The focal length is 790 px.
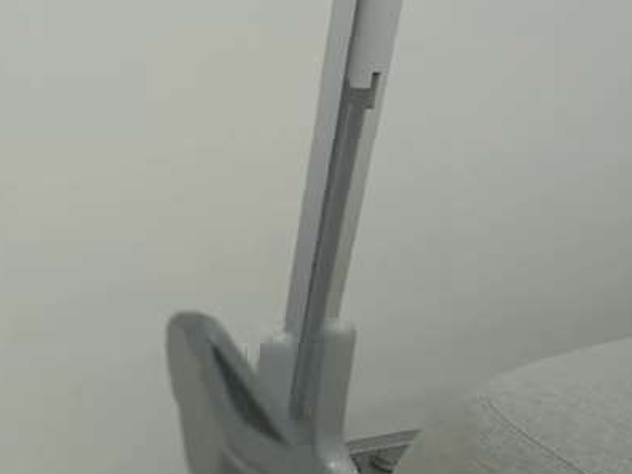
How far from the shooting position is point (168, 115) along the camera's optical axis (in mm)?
678

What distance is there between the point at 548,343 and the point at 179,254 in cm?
58.0

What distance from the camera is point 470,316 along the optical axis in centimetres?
101.9

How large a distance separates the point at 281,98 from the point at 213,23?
103 mm

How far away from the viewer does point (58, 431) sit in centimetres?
71.4

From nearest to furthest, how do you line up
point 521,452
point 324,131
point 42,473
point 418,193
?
point 521,452 < point 42,473 < point 324,131 < point 418,193

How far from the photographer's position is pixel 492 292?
1028 mm

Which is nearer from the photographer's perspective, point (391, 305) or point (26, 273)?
point (26, 273)

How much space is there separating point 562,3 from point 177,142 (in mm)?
448

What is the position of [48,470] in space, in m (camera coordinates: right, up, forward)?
(-0.249, -0.228, 0.721)

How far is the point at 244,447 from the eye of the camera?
79 millimetres

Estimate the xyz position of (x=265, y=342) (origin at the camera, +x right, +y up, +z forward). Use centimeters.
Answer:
(-4.9, -10.8, 83.6)

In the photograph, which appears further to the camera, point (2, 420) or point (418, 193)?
point (418, 193)

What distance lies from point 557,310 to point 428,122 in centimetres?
37.2

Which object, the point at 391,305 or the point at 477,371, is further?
the point at 477,371

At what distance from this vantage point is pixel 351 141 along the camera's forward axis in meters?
0.818

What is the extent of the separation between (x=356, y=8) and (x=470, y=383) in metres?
0.513

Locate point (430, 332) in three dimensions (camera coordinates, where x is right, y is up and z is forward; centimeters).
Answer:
(12.5, -11.1, 98.8)

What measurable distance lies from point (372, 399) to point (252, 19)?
1.568ft

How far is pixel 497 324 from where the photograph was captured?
1.058 meters

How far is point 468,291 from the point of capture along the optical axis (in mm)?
1001

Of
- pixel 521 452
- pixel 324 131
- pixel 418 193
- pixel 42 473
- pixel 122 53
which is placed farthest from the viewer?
pixel 418 193

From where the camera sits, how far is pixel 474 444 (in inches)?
22.68
